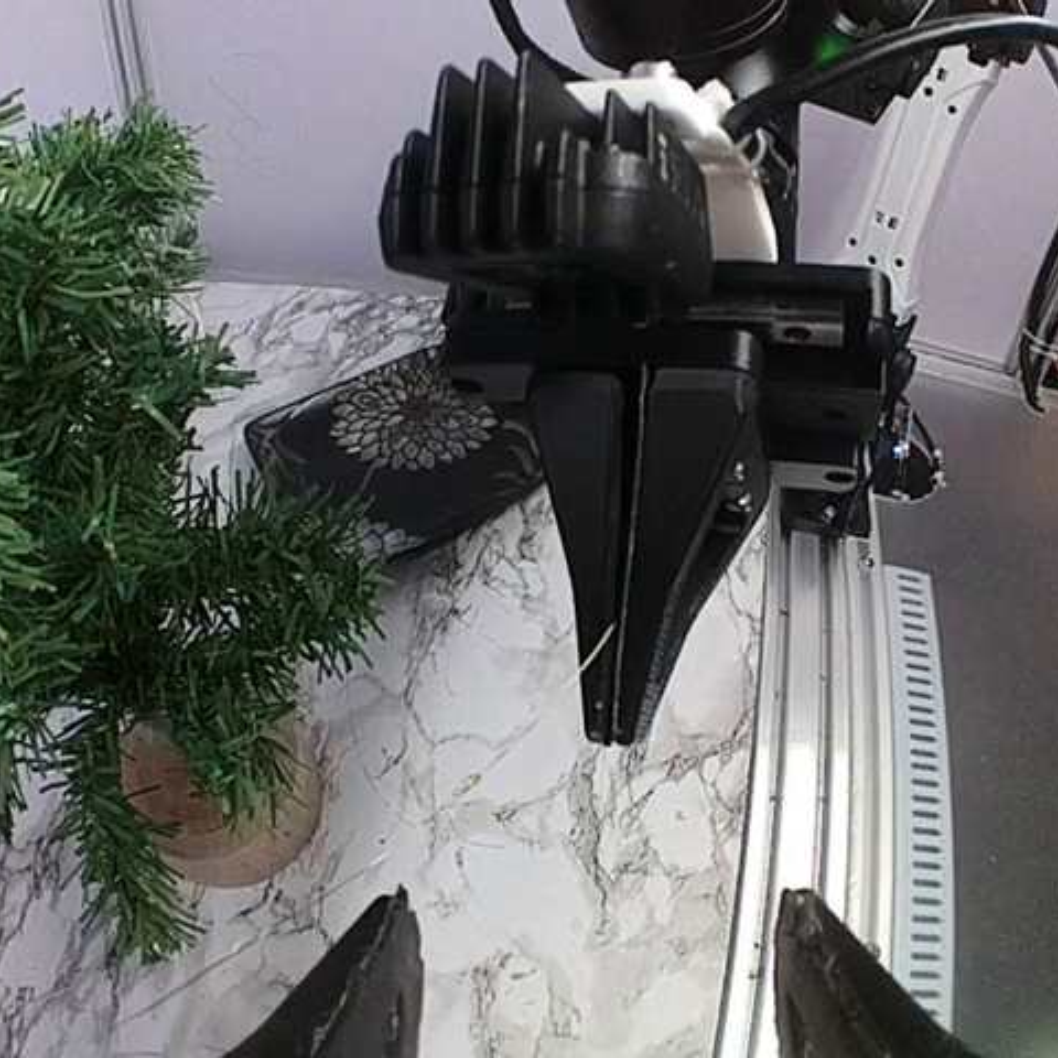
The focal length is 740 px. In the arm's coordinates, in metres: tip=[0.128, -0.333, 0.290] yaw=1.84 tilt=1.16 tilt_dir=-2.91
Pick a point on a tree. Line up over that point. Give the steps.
Tree: at (73, 594)
Going straight down, the gripper lands at: (551, 1044)
Error right in the image: about -0.120 m
Error up in the image: about 0.065 m
Image right, in the arm's axes = (cos(yaw), sin(yaw)) = (cos(1.84), sin(1.84)) = (-0.266, 0.964)
Image up, in the arm's axes = (-sin(yaw), cos(yaw)) = (-0.964, -0.266)
Move = error right * image right + error up * image up = -0.120 * (-0.266, 0.964) + 0.065 * (-0.964, -0.266) = (-0.031, -0.133) m
New position = tip + move = (0.128, -0.333) + (-0.031, -0.133) = (0.097, -0.466) m
Length of the move = sqrt((-0.031)^2 + (-0.133)^2) = 0.137 m
Already lined up (within 0.02 m)? 0.137 >= 0.02, so no
